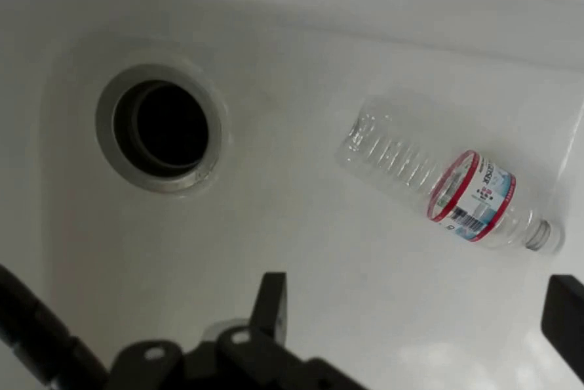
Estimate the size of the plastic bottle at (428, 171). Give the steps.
Real span ≈ 20.7 cm
Edges: (354, 124), (555, 251)
Span in the image = √((555 - 354)² + (251 - 124)²) = 238 px
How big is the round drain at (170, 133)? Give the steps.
Real span ≈ 11.5 cm
Edges: (99, 101), (218, 155)
Span in the image = √((218 - 99)² + (155 - 101)²) = 131 px
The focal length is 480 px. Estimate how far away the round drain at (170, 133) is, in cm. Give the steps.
Depth = focal length × real span / span in the image = 480 × 11.5 / 131 = 42.1 cm
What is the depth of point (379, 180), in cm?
43.4
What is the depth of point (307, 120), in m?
0.42
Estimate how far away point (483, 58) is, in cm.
39.9
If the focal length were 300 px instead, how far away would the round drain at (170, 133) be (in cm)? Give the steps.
Depth = focal length × real span / span in the image = 300 × 11.5 / 131 = 26.3 cm
